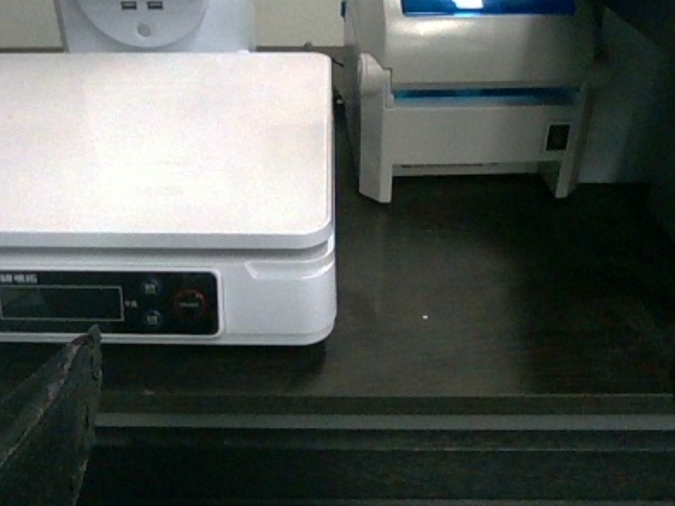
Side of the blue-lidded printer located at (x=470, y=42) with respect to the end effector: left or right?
That's right.

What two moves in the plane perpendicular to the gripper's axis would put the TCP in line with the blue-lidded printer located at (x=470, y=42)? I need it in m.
It's 0.093 m right and 0.082 m down.

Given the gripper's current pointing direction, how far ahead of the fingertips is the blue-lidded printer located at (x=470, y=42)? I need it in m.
That'd be 0.401 m.

